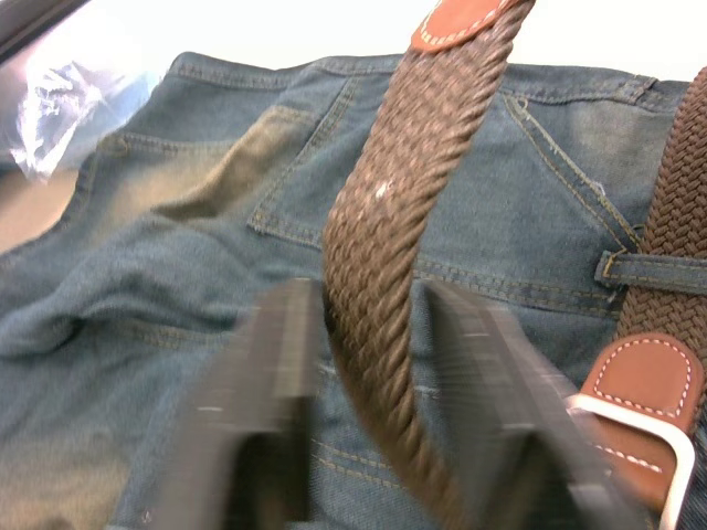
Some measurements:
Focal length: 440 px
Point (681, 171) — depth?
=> 17.0cm.
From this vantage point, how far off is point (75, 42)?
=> 37.7cm.
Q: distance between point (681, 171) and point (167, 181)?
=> 34.5cm.
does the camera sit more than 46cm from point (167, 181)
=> Nope.
